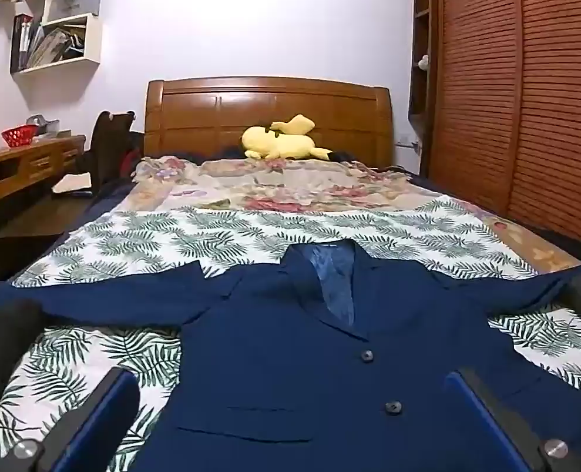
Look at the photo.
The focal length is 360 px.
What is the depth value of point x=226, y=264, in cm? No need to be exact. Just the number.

75

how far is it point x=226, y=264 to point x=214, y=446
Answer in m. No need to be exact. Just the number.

0.49

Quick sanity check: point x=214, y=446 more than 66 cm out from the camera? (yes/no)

No.

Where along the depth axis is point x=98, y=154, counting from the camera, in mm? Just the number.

1283

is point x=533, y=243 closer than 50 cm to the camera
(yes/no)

No.

